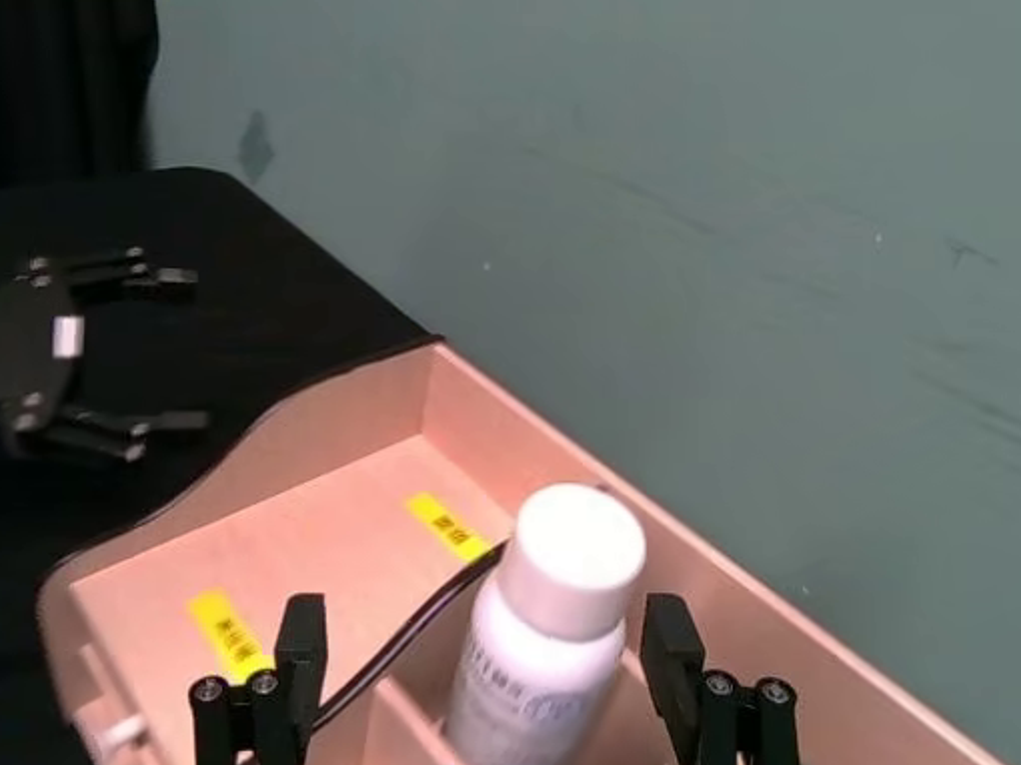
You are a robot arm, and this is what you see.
The real-world width of the lid at <571, 565> is close to 3.1 cm.
The estimated distance from the lid at <571, 565> to the bottle at <545, 635> is 2.3 cm.
The distance from the camera to the lid at <571, 565> is 19.7 cm.
